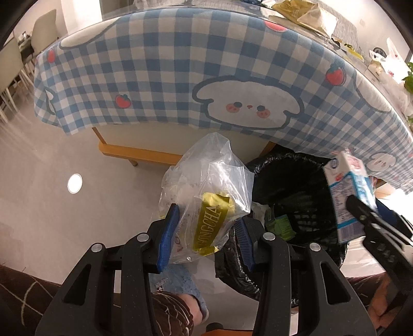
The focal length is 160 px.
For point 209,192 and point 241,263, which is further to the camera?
point 241,263

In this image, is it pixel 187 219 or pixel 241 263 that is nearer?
pixel 187 219

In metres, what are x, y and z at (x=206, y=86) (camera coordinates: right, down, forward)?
(0.001, -0.087, 0.150)

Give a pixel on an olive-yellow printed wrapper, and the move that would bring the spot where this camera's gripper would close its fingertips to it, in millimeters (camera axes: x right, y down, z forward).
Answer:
(206, 198), offset (1, -19, -45)

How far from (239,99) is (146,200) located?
42.7 centimetres

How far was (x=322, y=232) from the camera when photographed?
0.904ft

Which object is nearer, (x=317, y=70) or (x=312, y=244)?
(x=312, y=244)

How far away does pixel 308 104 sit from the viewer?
0.140m

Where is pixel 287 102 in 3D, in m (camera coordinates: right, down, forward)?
(0.090, -0.074, 0.146)

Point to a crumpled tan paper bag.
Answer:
(307,14)

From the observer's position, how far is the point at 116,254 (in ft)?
0.214

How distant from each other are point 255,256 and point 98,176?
59.7cm

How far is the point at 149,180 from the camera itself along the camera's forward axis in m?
0.503

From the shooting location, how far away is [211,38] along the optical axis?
10.0 cm

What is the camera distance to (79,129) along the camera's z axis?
0.201 m

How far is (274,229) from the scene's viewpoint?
15.57 inches

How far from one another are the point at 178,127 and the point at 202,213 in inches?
8.23

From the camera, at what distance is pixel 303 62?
0.099 meters

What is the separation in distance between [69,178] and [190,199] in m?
0.676

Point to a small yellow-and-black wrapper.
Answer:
(348, 50)
